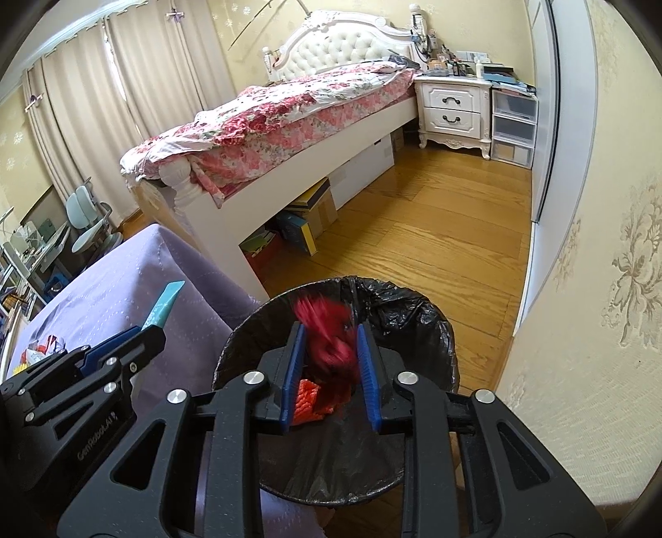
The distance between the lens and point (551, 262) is 20 in.
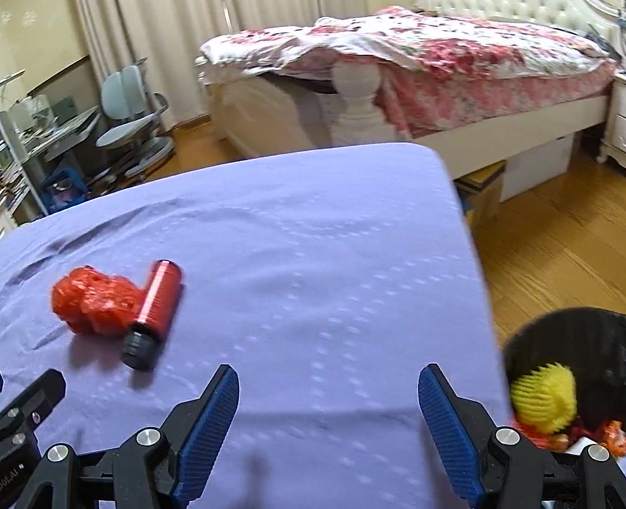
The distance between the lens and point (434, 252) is 7 in.
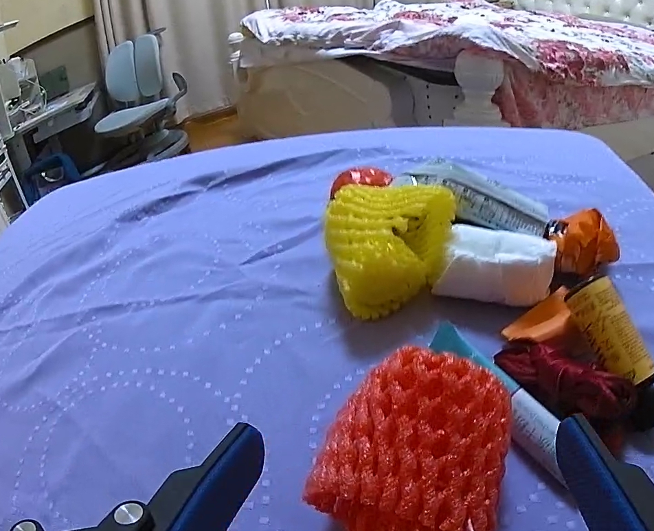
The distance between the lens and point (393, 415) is 5 in.
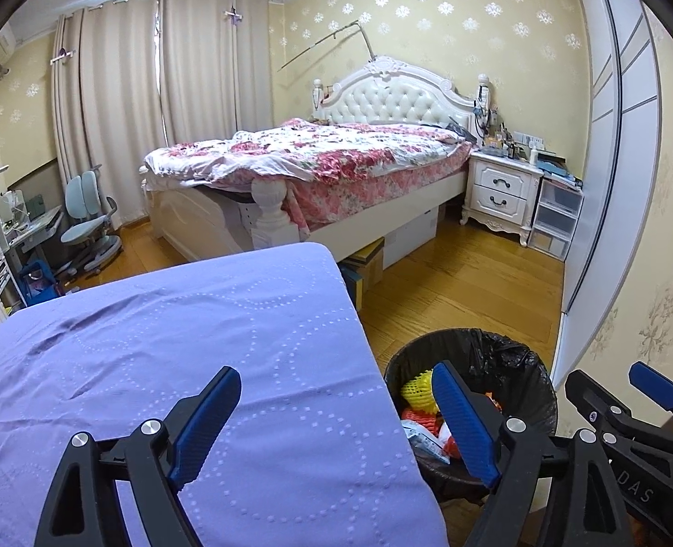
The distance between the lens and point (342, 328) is 10 in.
